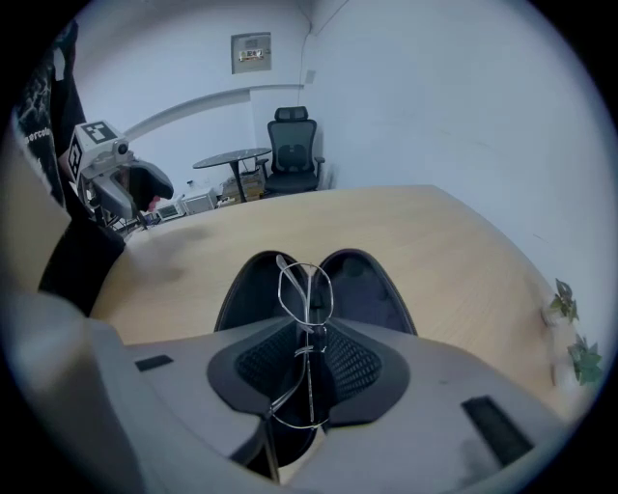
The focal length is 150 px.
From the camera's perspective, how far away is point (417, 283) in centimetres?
15.8

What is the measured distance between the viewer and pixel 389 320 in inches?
3.90

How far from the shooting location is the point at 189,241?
0.225 m

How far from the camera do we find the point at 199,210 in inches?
71.26

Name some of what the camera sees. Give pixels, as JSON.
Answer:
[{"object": "open black glasses case", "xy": [364, 282]}, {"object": "thin wire glasses", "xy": [305, 288]}]

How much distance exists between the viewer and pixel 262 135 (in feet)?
5.380

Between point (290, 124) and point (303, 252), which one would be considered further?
point (290, 124)

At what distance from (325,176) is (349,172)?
1.885 ft

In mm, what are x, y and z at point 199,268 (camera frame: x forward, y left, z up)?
(181, 159, -39)

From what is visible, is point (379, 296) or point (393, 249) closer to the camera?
point (379, 296)

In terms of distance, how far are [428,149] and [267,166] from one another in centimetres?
168.3

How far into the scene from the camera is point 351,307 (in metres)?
0.133

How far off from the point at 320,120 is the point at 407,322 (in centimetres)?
199.8

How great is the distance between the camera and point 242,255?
0.201 metres

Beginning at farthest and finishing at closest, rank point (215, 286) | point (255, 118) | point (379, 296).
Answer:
point (255, 118) → point (215, 286) → point (379, 296)

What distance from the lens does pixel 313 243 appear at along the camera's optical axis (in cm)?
21.7

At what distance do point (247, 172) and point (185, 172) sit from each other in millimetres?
973

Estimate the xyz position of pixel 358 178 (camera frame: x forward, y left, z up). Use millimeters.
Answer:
(1064, -398, 502)
